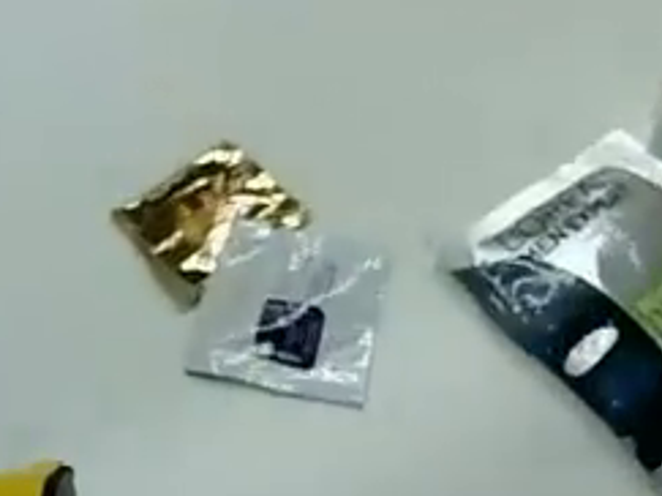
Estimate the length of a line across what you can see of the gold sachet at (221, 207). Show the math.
True size: about 6.1 cm
Edges: (148, 257), (271, 175)
Apparent size = sqrt((271 - 148)^2 + (257 - 175)^2) = 148 px
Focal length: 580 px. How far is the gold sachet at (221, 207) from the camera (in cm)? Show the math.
Distance = focal length * true size / apparent size = 580 * 6.1 / 148 = 23.9 cm
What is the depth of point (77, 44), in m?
0.320
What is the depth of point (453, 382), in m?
0.181
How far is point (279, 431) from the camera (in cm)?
17.2
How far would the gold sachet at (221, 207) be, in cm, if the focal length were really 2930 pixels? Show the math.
Distance = focal length * true size / apparent size = 2930 * 6.1 / 148 = 120.8 cm
